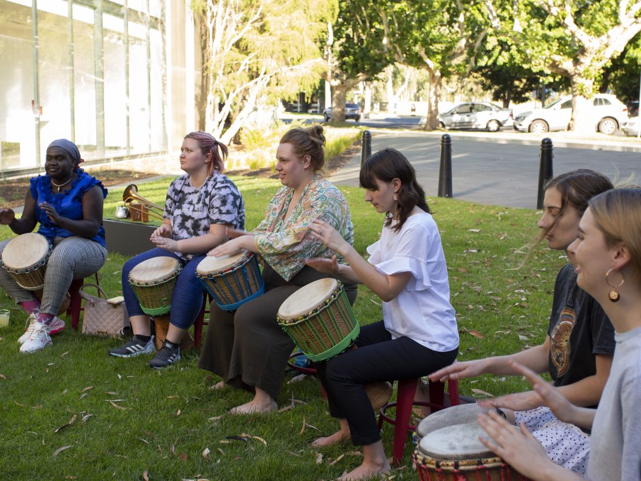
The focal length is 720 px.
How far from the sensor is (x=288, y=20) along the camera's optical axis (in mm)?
21516

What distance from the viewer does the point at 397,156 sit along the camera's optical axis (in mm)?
3732

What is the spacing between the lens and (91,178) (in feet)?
19.2

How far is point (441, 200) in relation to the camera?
505 inches

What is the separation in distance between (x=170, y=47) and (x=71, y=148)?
16.8 metres

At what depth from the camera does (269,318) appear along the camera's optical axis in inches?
171

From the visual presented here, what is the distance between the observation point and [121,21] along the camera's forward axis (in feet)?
62.3

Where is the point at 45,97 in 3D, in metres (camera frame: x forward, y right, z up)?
(15.80, -6.10, 3.17)

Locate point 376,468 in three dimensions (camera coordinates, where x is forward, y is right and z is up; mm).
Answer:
(3571, 281, -1135)

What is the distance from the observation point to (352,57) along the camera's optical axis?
131ft

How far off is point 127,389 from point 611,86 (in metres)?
46.0

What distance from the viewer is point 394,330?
3.71 metres

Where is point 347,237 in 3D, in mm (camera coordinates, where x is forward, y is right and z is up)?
(4450, 167, 20)

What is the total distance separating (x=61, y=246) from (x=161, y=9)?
672 inches

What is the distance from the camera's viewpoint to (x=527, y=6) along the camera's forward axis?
30689 millimetres

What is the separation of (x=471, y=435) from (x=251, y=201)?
998 cm

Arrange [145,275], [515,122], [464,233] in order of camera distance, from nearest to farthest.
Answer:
1. [145,275]
2. [464,233]
3. [515,122]

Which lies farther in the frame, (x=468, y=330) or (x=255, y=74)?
(x=255, y=74)

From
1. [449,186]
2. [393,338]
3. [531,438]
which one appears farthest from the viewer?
[449,186]

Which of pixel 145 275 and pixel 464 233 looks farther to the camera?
pixel 464 233

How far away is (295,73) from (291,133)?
1756 cm

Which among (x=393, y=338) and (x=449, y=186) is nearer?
(x=393, y=338)

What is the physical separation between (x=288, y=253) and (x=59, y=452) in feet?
5.62
